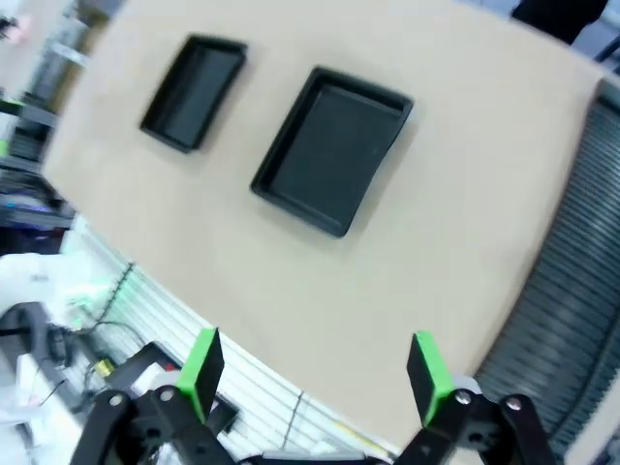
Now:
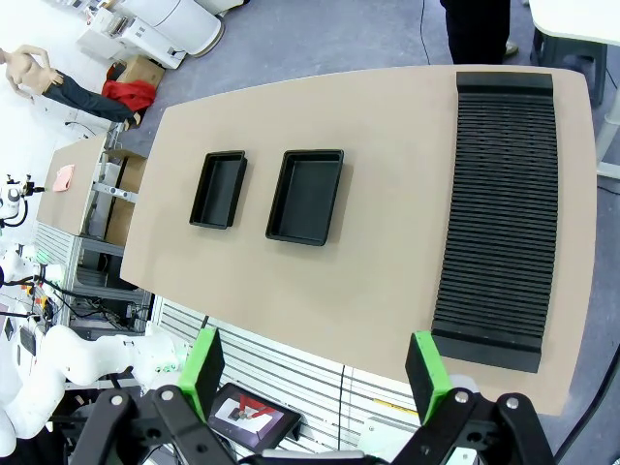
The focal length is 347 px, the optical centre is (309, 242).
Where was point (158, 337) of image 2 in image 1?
[76, 259]
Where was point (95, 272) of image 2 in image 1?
[33, 141]
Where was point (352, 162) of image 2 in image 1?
[417, 120]
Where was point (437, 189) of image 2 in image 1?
[529, 215]
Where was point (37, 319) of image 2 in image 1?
out of view
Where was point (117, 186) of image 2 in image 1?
[78, 49]
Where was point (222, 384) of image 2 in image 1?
[146, 340]
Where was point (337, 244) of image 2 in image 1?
[360, 236]
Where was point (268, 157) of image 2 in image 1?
[283, 63]
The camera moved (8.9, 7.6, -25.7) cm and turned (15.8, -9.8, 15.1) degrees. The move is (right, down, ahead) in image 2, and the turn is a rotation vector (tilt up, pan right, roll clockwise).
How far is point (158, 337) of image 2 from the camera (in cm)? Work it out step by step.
Same point in image 1: (76, 259)
Lens distortion: too large to triangulate
Depth ≈ 100.4 cm
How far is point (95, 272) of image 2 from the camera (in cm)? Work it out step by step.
Same point in image 1: (33, 141)
Lens distortion: too large to triangulate
Depth ≈ 225.7 cm
